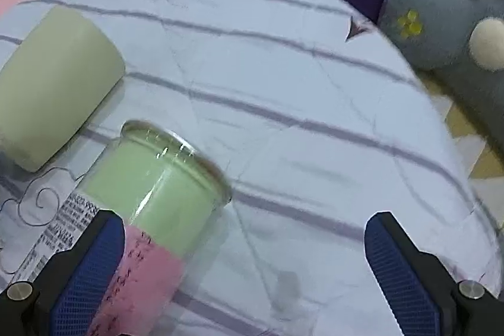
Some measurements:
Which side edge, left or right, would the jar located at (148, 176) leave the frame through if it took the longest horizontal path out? Right.
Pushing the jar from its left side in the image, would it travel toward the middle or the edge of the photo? The middle.
